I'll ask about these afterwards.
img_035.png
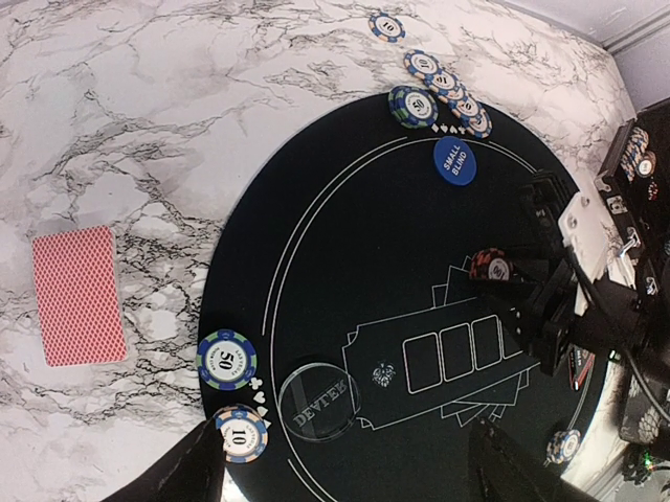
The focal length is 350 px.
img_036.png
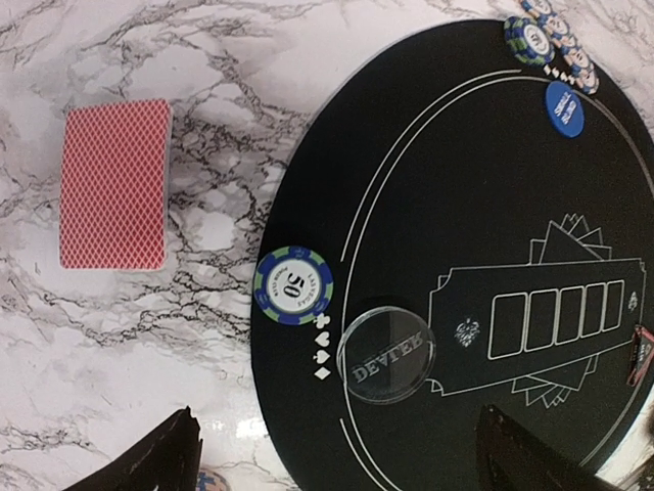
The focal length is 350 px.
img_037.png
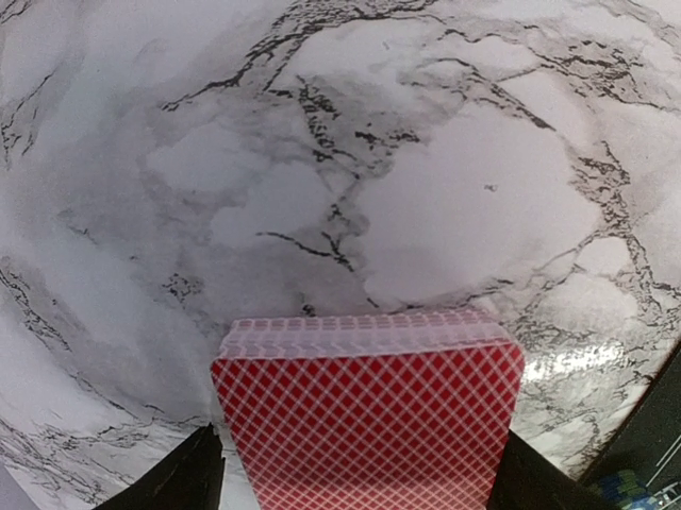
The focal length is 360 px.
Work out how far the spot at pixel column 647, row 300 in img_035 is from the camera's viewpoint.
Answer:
It's about 181 mm away.
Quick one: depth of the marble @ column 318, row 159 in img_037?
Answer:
About 70 mm from the camera.
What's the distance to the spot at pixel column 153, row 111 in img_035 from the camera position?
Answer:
It's 231 mm away.
